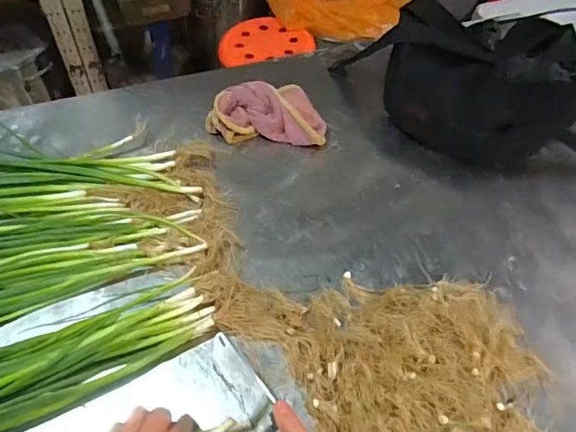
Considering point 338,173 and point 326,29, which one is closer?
point 338,173

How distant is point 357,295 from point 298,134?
8.76 inches

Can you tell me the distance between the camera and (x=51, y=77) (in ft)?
4.192

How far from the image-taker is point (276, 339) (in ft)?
1.536

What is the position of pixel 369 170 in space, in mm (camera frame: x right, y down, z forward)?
(100, -56, 600)

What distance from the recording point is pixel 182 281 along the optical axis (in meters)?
0.488

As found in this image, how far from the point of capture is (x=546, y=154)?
0.600 meters

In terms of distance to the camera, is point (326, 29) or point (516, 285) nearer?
point (516, 285)

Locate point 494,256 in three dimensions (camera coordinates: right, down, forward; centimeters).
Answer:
(22.6, 4.4, 54.2)

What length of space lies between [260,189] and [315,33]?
0.810 metres

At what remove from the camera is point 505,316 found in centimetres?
48.4

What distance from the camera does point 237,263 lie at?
0.510 metres

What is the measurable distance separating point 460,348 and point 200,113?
42.1 cm

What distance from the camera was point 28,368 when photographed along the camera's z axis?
0.407m

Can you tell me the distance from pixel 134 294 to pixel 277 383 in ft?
0.555

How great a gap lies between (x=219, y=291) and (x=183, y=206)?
11.7 cm

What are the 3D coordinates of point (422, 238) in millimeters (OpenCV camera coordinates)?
(150, 25, 547)

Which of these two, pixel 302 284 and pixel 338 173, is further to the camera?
pixel 338 173

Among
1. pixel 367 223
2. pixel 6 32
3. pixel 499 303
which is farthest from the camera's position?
pixel 6 32

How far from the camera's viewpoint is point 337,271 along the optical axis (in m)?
0.522

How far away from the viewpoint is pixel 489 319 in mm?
470

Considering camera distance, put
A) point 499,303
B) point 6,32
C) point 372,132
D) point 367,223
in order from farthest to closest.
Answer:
point 6,32, point 372,132, point 367,223, point 499,303

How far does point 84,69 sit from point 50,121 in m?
0.690
